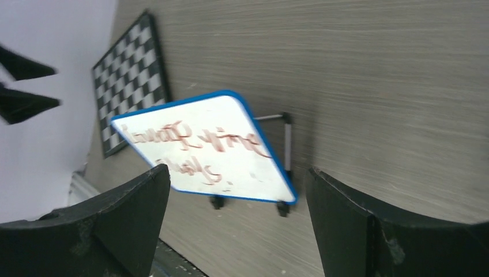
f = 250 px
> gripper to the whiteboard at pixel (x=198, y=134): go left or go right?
Left.
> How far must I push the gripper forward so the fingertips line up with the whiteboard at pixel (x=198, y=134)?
6.0 in.
